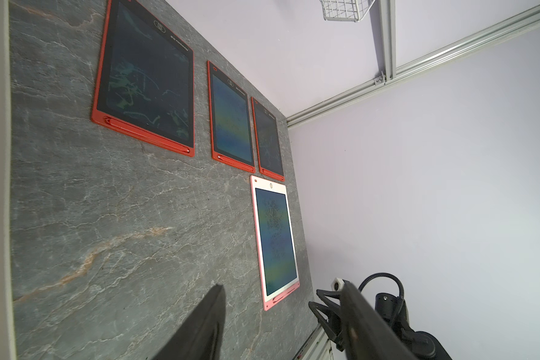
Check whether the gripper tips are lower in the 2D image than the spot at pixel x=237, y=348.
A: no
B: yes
A

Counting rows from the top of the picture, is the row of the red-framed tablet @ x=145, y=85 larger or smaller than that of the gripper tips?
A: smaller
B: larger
A

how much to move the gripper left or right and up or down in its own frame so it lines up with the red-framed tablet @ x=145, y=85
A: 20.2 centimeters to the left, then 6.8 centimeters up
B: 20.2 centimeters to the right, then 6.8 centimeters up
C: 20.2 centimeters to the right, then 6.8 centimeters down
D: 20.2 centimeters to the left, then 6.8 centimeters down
A

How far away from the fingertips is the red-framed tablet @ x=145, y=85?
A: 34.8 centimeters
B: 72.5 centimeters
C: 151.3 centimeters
A

